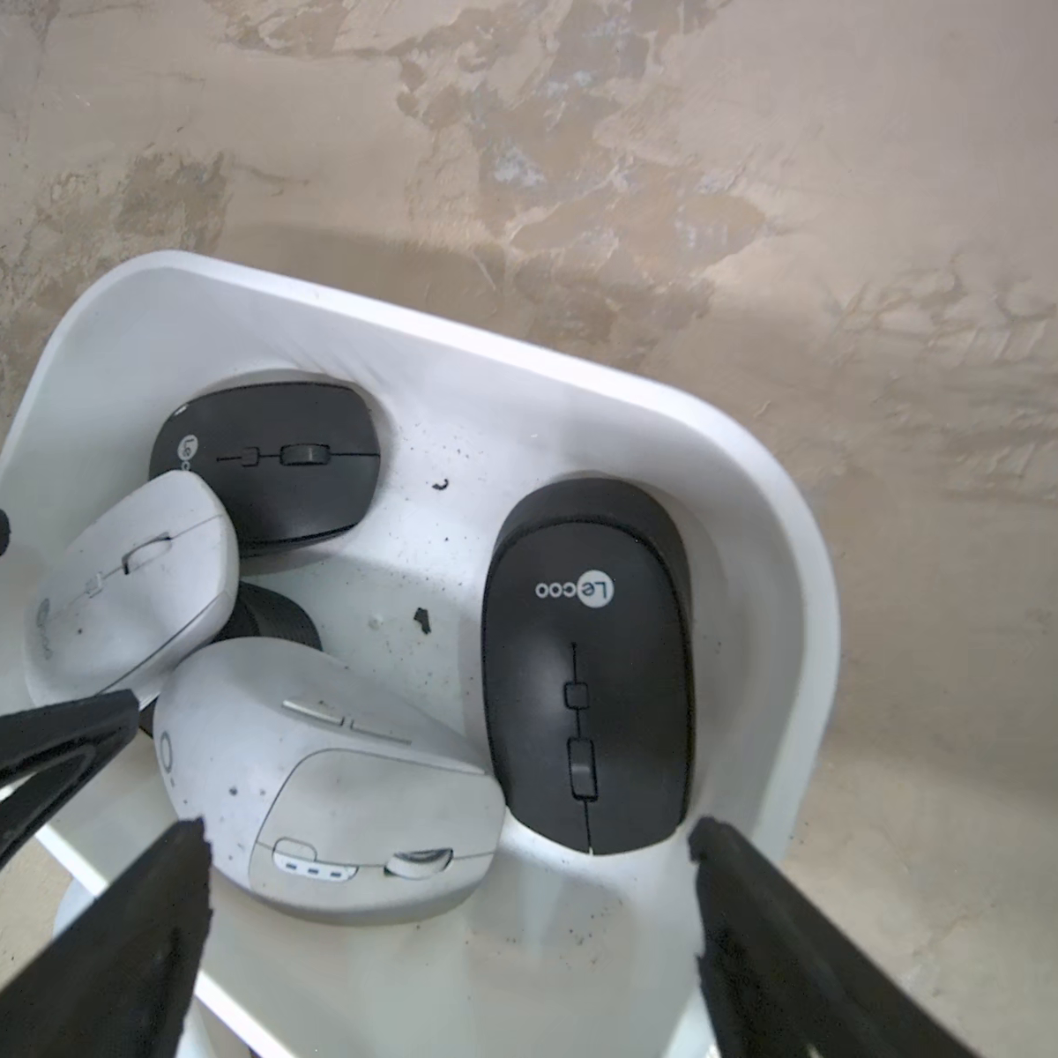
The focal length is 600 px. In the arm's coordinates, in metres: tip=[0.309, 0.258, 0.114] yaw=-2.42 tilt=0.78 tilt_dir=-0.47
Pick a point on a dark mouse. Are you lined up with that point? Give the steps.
Dark mouse: pixel (586, 589)
Going straight down, the gripper lands at: (550, 788)
Gap right in the image ≈ 0.014 m
Gap up in the image ≈ 0.050 m
Image right, in the arm's axes = (cos(yaw), sin(yaw)) = (cos(-2.42), sin(-2.42)) = (-0.751, -0.661)
Image up, in the arm's axes = (-sin(yaw), cos(yaw)) = (0.661, -0.751)
Move = gap right × image right + gap up × image up = 0.014 × (-0.751, -0.661) + 0.050 × (0.661, -0.751) = (0.023, -0.047) m
New position = tip + move = (0.309, 0.258) + (0.023, -0.047) = (0.332, 0.211) m
Distance to move = √(0.023² + (-0.047)²) = 0.052 m
Lined up (within 0.02 m)? 0.052 ≥ 0.02, so no
